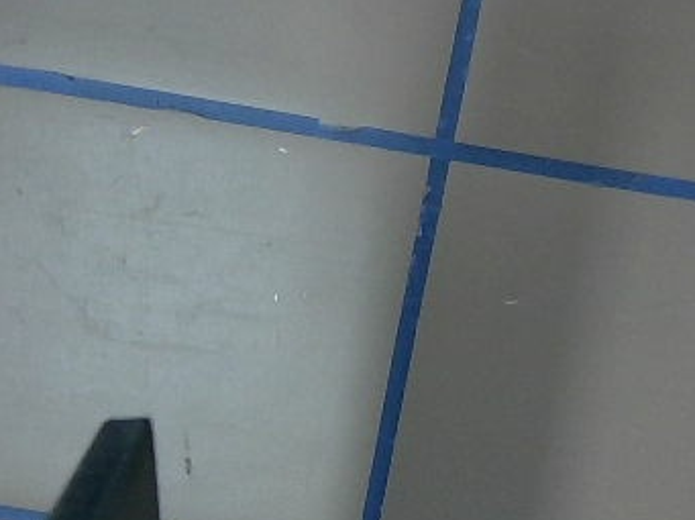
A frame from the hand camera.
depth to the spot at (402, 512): 0.531 meters
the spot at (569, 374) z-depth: 0.509 meters
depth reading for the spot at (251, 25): 0.468 meters
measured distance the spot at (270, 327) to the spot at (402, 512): 0.128 meters
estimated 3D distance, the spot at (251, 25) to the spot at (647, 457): 0.310 meters
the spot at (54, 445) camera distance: 0.527 meters
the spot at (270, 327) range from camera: 0.507 meters
